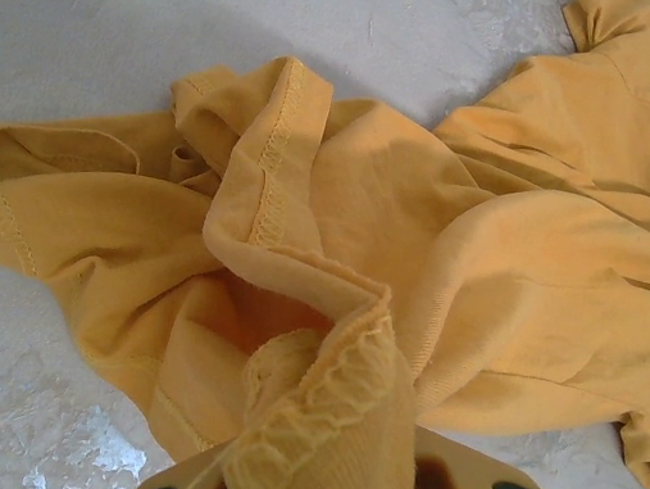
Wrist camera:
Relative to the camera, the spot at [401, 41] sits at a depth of 30.9 centimetres.
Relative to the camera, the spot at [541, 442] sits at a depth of 34.1 centimetres.
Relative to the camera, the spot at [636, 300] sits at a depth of 34.7 centimetres.
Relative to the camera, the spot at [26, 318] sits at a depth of 20.3 centimetres.
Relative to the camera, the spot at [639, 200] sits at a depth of 38.4 centimetres.
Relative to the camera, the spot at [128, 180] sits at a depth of 19.8 centimetres.
